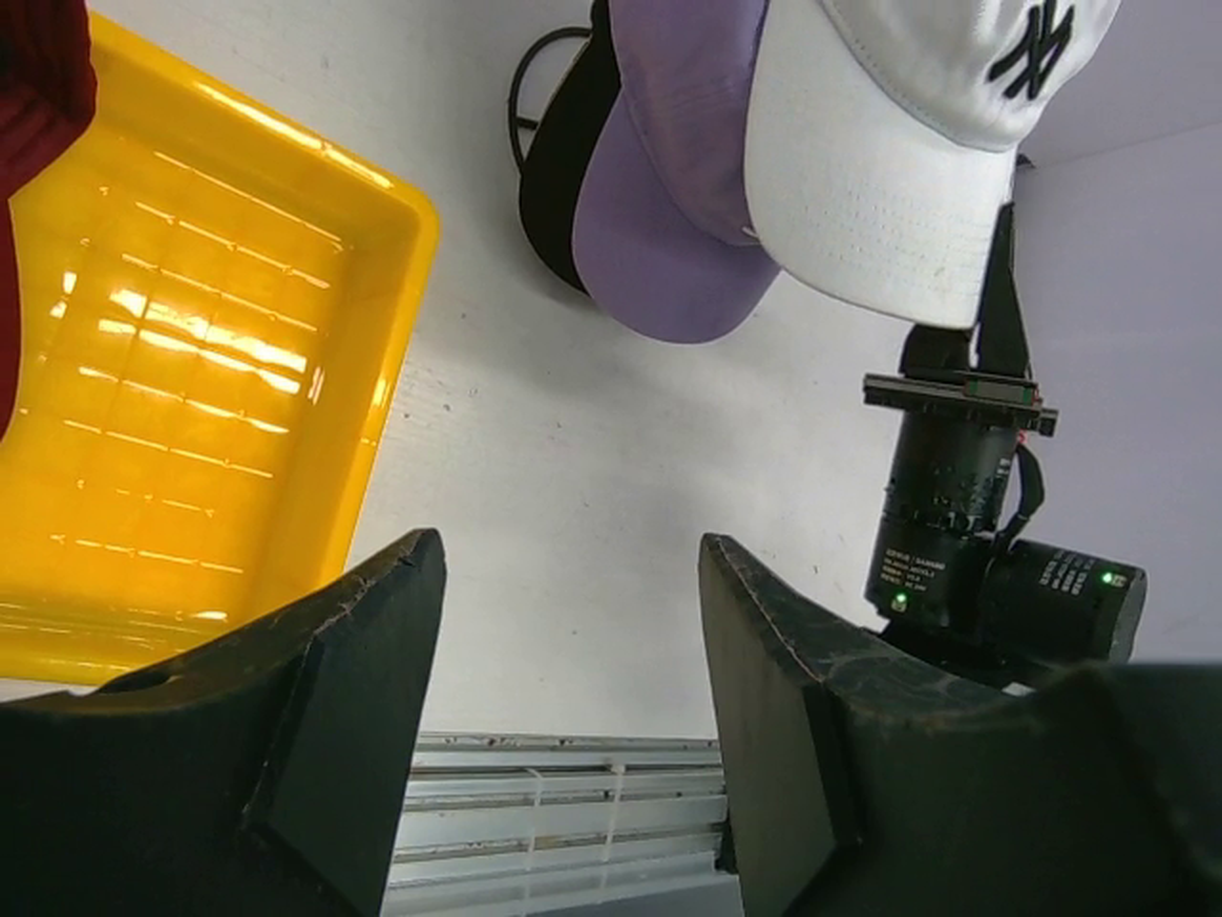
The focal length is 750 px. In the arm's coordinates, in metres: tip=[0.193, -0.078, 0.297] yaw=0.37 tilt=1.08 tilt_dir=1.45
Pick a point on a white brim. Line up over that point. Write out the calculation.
White brim: pixel (871, 205)
Spot straight below the gripper: (210, 501)
Offset right in the picture ≈ 0.198 m
Offset up in the picture ≈ 0.126 m
Picture right, in the arm's axes = (cos(yaw), sin(yaw)) = (cos(0.37), sin(0.37)) = (0.932, 0.362)
Picture up, in the arm's axes = (-sin(yaw), cos(yaw)) = (-0.362, 0.932)
Move = offset right · picture right + offset up · picture up = 0.198 · (0.932, 0.362) + 0.126 · (-0.362, 0.932) = (0.139, 0.189) m
New position = tip + move = (0.193, -0.078) + (0.139, 0.189) = (0.332, 0.111) m
Length of the move = √(0.139² + 0.189²) = 0.235 m
Lined up before the move (within 0.02 m)? 0.235 ≥ 0.02, so no
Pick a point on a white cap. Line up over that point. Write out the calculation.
White cap: pixel (892, 109)
Spot straight below the gripper: (210, 501)
Offset right in the picture ≈ 0.192 m
Offset up in the picture ≈ 0.159 m
Picture right, in the arm's axes = (cos(yaw), sin(yaw)) = (cos(0.37), sin(0.37)) = (0.932, 0.362)
Picture up, in the arm's axes = (-sin(yaw), cos(yaw)) = (-0.362, 0.932)
Move = offset right · picture right + offset up · picture up = 0.192 · (0.932, 0.362) + 0.159 · (-0.362, 0.932) = (0.121, 0.218) m
New position = tip + move = (0.193, -0.078) + (0.121, 0.218) = (0.314, 0.140) m
Length of the move = √(0.121² + 0.218²) = 0.249 m
Lined up before the move (within 0.02 m)? 0.249 ≥ 0.02, so no
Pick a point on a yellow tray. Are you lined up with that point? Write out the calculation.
Yellow tray: pixel (222, 268)
Spot straight below the gripper: (210, 501)
Offset right in the picture ≈ 0.004 m
Offset up in the picture ≈ 0.113 m
Picture right, in the arm's axes = (cos(yaw), sin(yaw)) = (cos(0.37), sin(0.37)) = (0.932, 0.362)
Picture up, in the arm's axes = (-sin(yaw), cos(yaw)) = (-0.362, 0.932)
Move = offset right · picture right + offset up · picture up = 0.004 · (0.932, 0.362) + 0.113 · (-0.362, 0.932) = (-0.037, 0.107) m
New position = tip + move = (0.193, -0.078) + (-0.037, 0.107) = (0.156, 0.029) m
Length of the move = √((-0.037)² + 0.107²) = 0.113 m
Lined up (within 0.02 m)? 0.113 ≥ 0.02, so no
